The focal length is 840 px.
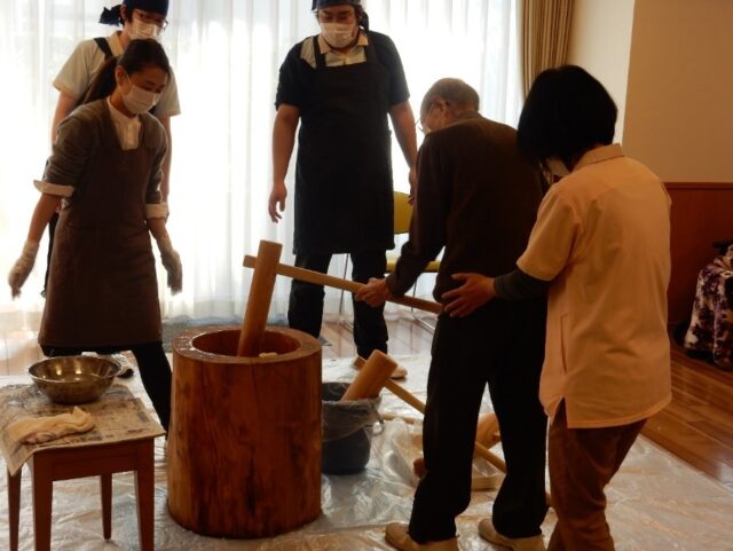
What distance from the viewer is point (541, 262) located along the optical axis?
1507 mm

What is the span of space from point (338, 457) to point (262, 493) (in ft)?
1.36

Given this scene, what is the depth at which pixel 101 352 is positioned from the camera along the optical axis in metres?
2.29

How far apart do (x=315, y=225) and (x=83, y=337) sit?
1052 millimetres

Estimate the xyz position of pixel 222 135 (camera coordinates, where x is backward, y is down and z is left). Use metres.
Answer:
(-4.23, -0.70, 0.72)

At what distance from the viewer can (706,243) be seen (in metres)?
4.46

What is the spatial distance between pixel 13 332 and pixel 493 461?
8.68 feet

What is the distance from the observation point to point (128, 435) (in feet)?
5.48

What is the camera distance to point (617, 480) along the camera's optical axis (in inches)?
96.9

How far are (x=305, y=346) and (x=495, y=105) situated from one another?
2.93 metres

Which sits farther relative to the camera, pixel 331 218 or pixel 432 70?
pixel 432 70

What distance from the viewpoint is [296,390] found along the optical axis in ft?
6.50

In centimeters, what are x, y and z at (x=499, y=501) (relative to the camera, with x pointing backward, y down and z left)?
(-200, 54, -32)

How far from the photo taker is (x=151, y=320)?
227cm

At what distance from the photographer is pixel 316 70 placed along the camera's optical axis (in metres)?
2.95

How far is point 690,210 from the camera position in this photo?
4.41 metres

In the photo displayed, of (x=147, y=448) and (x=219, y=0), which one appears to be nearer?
(x=147, y=448)

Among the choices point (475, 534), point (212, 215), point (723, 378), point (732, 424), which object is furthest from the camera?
point (212, 215)

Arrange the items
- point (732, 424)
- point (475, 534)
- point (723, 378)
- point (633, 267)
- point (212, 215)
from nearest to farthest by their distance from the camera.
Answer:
1. point (633, 267)
2. point (475, 534)
3. point (732, 424)
4. point (723, 378)
5. point (212, 215)

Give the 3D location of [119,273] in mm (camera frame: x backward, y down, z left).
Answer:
(-2205, -6, 649)

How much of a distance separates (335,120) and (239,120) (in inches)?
54.9

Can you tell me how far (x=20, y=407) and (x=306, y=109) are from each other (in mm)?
1614

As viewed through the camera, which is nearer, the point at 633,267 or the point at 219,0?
the point at 633,267
